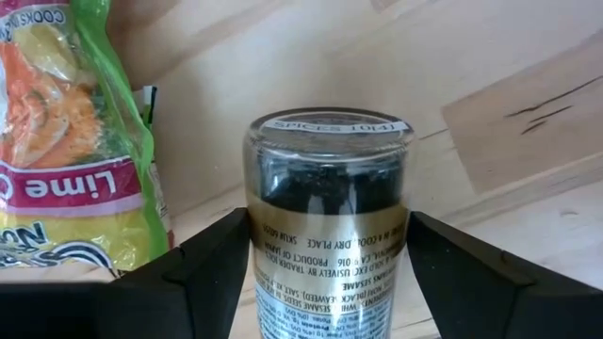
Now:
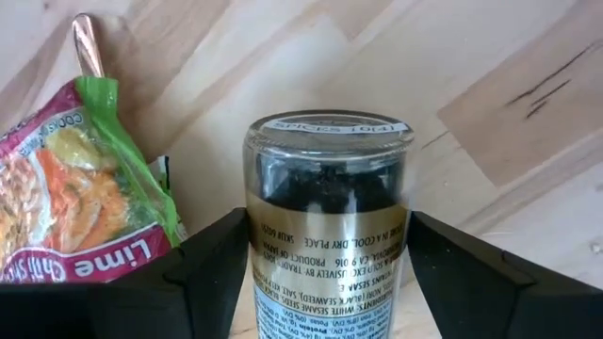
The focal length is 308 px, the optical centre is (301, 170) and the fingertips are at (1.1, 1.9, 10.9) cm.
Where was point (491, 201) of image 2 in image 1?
[469, 204]
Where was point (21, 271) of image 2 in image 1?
out of view
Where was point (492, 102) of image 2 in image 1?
[495, 110]
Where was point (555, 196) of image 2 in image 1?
[527, 211]
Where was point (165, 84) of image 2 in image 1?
[167, 7]
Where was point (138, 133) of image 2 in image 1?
[125, 55]
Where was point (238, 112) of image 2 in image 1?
[239, 61]
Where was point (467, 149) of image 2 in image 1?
[459, 150]
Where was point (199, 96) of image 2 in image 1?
[201, 31]
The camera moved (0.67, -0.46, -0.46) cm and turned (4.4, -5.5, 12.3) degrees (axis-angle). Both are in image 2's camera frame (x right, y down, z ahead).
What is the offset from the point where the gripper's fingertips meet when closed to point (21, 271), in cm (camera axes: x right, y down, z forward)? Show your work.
In image 1: out of view, so can't triangulate
Depth ~ 11.7 cm
Right of the camera ~ -10.8 cm
Down from the camera ~ 3.9 cm
Offset = (right, down, depth) - fingertips = (-10.8, 3.9, 11.7) - (1.1, 1.9, 10.9) = (-11.9, 2.0, 0.8) cm
Would closing now pinch that exact spot? no
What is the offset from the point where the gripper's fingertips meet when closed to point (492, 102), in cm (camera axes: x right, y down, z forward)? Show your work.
In image 1: (495, 110)
Lens distortion: small
With the camera's turn undone = (495, 110) rotated by (-4.4, 5.5, -12.3) degrees = (519, 86)
Shift in x = 519 - 492 = 27 px
Pixels from centre = 519 - 301 = 218 px
Depth = (focal length * move right - pixels from centre * move ahead) / shift = (308 * 0.67 - 218 * (-0.46)) / 27 = (206.36 - (-100.28)) / 27 = 306.64 / 27 = 11.4 cm
Right of the camera = (x - centre x) * depth / focal length = (492 - 301) * 11.4 / 308 = 7.1 cm
Down from the camera = (y - centre y) * depth / focal length = (102 - 170) * 11.4 / 308 = -2.5 cm
Offset = (right, down, depth) - fingertips = (7.1, -2.5, 11.4) - (1.1, 1.9, 10.9) = (6.0, -4.4, 0.5) cm
Would closing now pinch that exact spot? no
